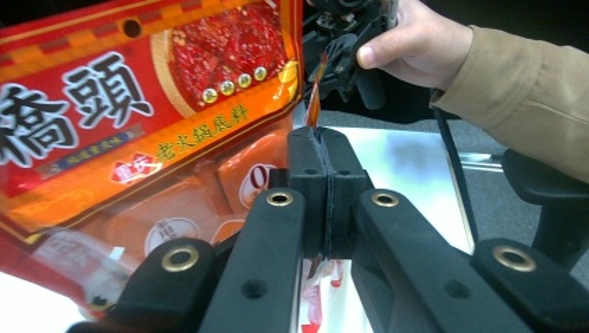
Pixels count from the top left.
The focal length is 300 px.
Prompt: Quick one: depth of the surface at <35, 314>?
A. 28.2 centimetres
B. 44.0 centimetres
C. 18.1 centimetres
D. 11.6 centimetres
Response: A.

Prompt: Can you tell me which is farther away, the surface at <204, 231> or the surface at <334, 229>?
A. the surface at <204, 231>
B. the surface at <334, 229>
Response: A.

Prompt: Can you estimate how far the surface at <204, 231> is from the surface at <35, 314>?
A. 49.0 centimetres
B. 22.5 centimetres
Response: B.

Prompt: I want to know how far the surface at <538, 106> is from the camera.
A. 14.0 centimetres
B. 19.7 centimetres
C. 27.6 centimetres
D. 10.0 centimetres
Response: C.

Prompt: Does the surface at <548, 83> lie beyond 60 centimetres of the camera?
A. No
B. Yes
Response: A.

